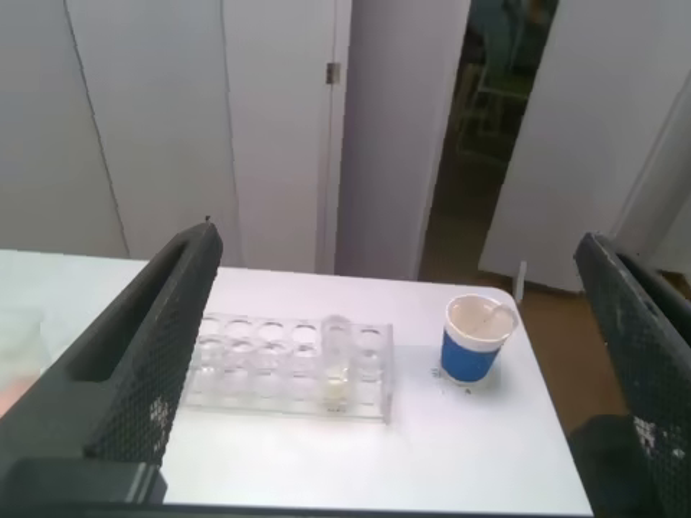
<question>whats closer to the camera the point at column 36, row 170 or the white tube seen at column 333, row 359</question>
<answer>The white tube seen at column 333, row 359 is closest.</answer>
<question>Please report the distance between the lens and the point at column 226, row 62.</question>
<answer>That's 120.8 cm.</answer>
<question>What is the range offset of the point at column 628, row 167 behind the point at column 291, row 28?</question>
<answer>The point at column 628, row 167 is farther by 42.6 cm.</answer>
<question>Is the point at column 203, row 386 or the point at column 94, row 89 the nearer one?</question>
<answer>Looks like the point at column 203, row 386.</answer>
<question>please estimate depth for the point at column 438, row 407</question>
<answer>Its depth is about 53.1 cm.</answer>
